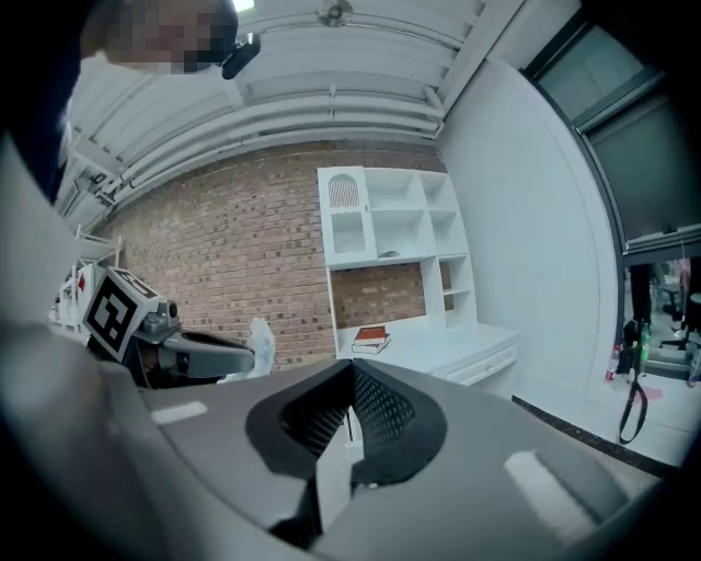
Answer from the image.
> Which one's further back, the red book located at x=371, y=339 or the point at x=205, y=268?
The point at x=205, y=268.
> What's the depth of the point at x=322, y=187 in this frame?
92.8 centimeters.
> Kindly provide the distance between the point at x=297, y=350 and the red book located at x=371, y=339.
63.5 centimeters.
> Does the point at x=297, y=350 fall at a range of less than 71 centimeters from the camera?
No.
